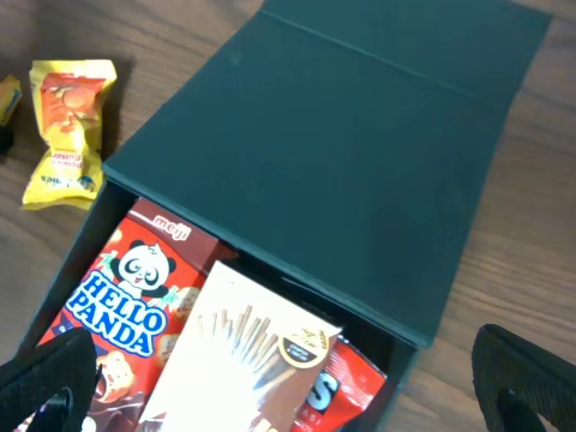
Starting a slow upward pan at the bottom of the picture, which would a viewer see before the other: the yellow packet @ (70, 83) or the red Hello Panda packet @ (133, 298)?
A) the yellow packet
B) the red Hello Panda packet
B
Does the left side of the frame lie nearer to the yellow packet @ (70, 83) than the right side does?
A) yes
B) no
A
